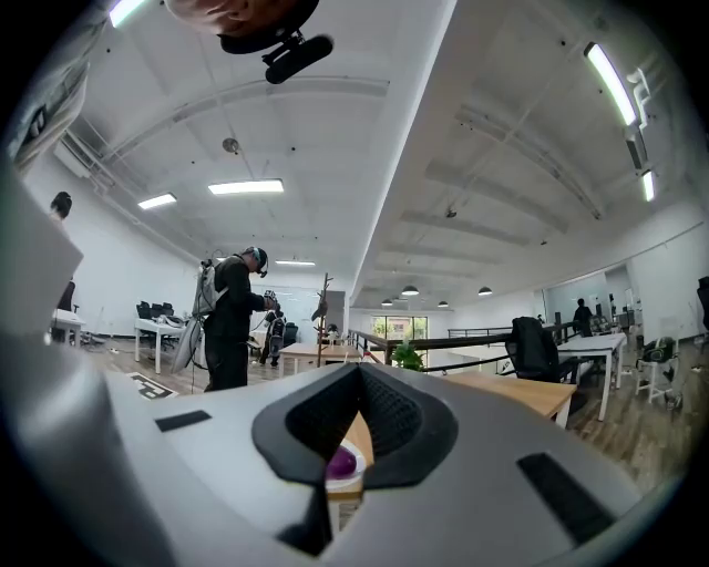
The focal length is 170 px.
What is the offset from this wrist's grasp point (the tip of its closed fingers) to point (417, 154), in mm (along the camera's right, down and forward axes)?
(378, -857, 773)

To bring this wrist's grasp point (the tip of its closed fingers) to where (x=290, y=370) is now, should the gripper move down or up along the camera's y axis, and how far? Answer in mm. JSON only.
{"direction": "down", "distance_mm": 1961}

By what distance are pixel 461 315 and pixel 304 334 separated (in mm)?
6873

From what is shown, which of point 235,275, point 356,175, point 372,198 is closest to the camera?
point 235,275

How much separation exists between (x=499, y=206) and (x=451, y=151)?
2.08 m

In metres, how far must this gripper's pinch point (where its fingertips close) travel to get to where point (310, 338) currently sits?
5.96

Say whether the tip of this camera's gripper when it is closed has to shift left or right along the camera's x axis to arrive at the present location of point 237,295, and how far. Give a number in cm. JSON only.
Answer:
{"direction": "left", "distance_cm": 82.0}

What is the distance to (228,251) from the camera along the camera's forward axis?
5452mm

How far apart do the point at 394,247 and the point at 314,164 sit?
3.33 metres

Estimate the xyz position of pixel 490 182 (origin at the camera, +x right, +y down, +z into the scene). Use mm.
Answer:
(2468, -1861, 2383)

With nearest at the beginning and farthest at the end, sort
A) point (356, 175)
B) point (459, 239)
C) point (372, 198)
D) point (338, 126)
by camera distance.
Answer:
point (338, 126)
point (356, 175)
point (372, 198)
point (459, 239)

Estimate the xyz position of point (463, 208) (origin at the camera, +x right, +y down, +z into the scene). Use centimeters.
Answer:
(241.6, -167.0, 330.7)

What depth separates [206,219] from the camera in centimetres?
374.1

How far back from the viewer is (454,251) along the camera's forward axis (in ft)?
17.11

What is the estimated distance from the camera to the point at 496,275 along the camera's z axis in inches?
226.92

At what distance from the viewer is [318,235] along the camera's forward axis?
4.91 m

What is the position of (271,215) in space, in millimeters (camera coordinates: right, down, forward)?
(-2161, -1650, 3758)

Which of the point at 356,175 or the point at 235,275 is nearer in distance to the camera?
the point at 235,275

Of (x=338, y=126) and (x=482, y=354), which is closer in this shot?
(x=338, y=126)

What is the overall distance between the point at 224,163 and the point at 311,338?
538.7 centimetres

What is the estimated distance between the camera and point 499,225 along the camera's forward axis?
3.65 meters

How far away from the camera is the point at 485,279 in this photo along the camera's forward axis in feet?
20.38

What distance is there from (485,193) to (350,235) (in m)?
3.57

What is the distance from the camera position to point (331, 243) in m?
5.34

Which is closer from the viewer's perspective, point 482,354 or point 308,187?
point 308,187

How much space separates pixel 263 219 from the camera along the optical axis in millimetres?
4051

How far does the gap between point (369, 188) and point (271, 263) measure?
15.473ft
